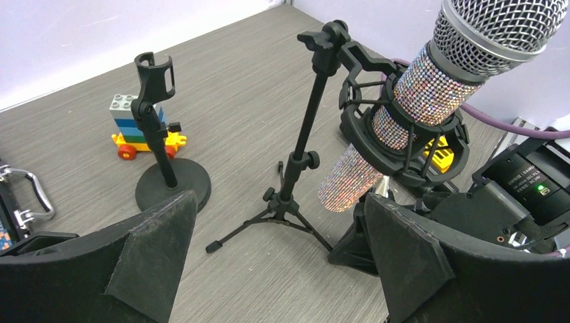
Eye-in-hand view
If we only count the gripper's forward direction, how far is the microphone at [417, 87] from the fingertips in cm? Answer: 7.8 cm
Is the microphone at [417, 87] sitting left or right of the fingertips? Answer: Right
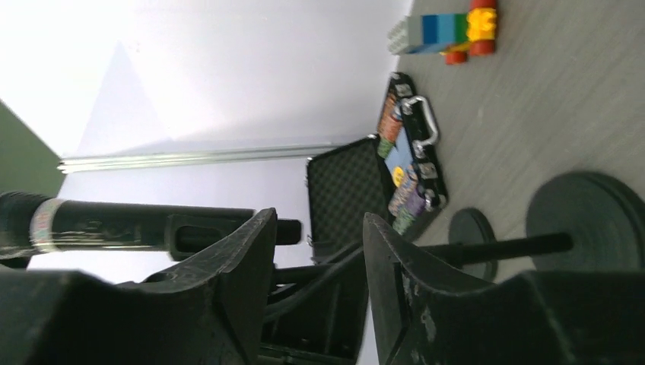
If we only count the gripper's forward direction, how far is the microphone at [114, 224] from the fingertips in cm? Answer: 3.4 cm
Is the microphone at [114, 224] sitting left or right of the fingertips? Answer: Left
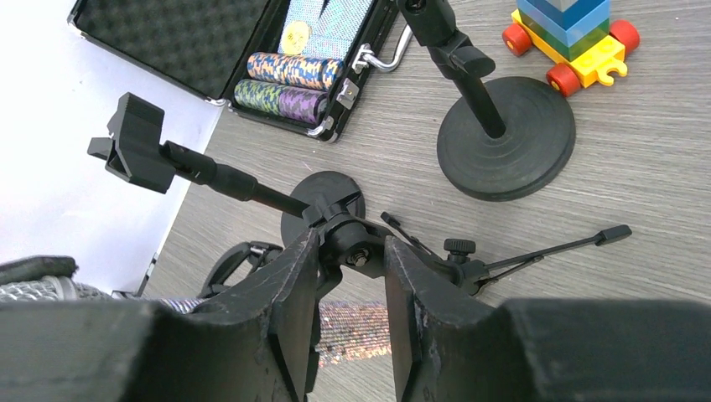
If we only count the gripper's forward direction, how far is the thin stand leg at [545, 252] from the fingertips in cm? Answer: 6.1 cm
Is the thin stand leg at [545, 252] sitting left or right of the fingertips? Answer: Right
